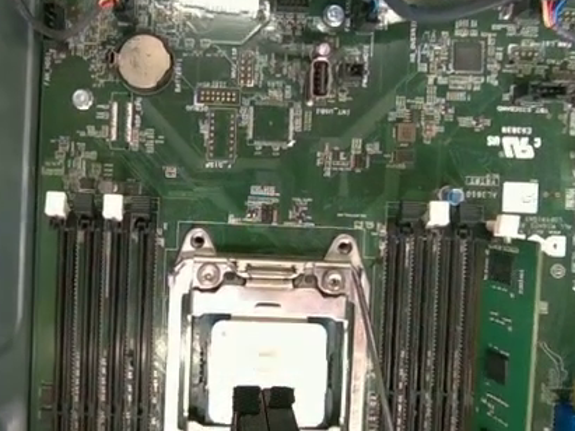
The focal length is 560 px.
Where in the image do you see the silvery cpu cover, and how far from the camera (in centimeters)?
(265, 277), 20.7 centimeters

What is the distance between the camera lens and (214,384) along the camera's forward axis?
0.672ft

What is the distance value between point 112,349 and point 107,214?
0.054 meters

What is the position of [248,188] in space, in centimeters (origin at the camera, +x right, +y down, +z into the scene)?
(-1.5, -1.0, 21.1)

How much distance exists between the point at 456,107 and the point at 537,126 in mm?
32

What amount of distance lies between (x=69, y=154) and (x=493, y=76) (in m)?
0.164

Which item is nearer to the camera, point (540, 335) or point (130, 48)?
point (130, 48)

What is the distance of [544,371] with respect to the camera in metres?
0.224

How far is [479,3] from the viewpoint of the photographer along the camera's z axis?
0.676ft

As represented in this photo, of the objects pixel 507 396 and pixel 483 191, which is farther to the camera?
pixel 483 191

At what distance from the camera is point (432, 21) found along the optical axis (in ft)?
0.671

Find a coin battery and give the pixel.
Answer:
(142, 63)

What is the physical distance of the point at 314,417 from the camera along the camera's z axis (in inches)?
8.20

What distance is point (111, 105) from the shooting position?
0.673 ft

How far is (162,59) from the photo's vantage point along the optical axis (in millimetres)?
200

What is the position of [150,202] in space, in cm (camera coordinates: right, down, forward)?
(-4.8, -0.5, 19.3)

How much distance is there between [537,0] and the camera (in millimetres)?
202

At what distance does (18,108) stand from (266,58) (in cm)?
9.3
